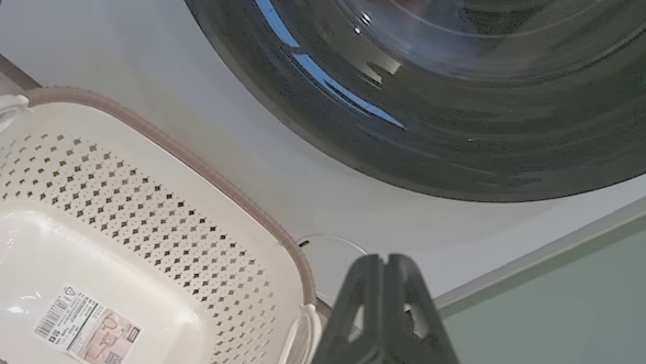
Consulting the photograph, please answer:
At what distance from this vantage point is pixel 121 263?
571mm

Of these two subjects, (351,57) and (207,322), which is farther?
(207,322)

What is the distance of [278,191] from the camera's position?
59.0 cm

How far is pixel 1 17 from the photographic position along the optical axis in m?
0.552

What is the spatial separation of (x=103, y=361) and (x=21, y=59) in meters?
0.307

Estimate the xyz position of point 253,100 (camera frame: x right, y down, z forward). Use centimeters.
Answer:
(-6.4, -7.6, 52.3)

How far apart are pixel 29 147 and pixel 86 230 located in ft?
0.347

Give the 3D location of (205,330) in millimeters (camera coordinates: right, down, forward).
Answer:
(-122, 157, 587)

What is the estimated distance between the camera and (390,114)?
460 mm

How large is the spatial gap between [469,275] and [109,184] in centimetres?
37.8

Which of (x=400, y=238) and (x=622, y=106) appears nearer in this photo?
(x=622, y=106)

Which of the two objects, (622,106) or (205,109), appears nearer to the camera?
(622,106)

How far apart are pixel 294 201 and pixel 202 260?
11.1 centimetres

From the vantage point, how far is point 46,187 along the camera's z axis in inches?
20.88

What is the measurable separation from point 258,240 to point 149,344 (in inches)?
5.78

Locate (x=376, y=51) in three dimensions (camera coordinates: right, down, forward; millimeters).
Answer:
(45, -111, 461)

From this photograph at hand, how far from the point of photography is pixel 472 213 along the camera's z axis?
1.746ft

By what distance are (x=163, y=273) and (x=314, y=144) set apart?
0.223 meters

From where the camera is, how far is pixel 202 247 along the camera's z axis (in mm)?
564

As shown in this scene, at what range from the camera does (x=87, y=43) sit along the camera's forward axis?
540 mm

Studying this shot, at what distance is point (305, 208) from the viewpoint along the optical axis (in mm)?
595
